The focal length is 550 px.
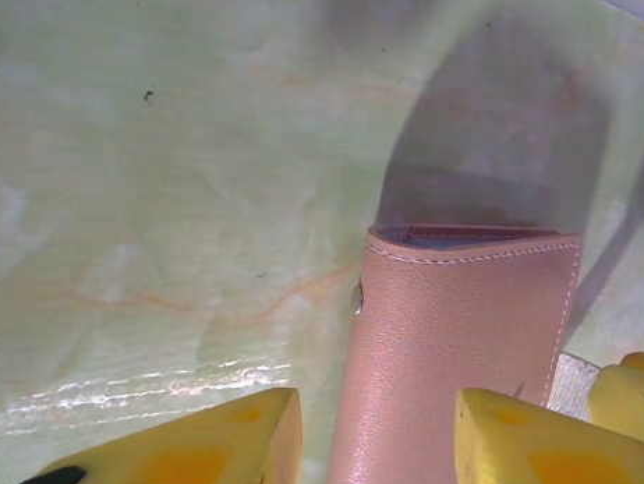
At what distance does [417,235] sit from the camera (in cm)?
13.7

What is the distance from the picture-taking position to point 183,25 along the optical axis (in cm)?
9.8

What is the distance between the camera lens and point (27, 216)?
96mm

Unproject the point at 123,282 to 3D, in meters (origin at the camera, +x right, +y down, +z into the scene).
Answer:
(-0.037, 0.007, 0.107)

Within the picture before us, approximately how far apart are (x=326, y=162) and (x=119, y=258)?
4.6cm

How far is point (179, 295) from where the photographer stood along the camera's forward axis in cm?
11.3

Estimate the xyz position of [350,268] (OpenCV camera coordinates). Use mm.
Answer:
(7, 6, 132)

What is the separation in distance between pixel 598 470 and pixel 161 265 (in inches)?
3.22

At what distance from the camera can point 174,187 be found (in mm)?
106

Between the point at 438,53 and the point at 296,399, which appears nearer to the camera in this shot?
the point at 296,399

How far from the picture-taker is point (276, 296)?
0.124 m

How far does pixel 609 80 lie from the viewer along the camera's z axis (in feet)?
0.527

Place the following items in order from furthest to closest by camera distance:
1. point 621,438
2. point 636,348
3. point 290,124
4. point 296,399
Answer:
point 636,348 → point 290,124 → point 296,399 → point 621,438

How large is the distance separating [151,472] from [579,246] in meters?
0.126

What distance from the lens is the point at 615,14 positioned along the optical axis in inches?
6.04

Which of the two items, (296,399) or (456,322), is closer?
(296,399)

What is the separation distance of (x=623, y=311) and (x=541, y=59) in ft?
0.375
